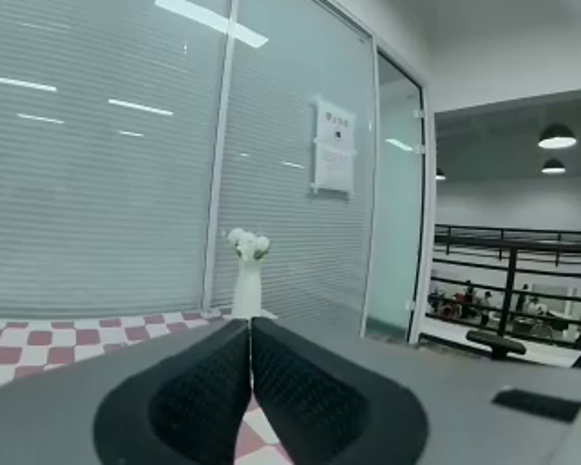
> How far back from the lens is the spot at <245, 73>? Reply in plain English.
The camera sees the spot at <245, 73> at a depth of 3.2 ft.
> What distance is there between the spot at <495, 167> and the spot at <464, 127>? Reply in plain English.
The distance of the spot at <495, 167> from the spot at <464, 127> is about 3.9 ft.
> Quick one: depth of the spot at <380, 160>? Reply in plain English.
The spot at <380, 160> is at a depth of 5.8 ft.
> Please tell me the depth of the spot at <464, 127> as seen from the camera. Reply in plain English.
The scene depth at the spot at <464, 127> is 16.7 ft.
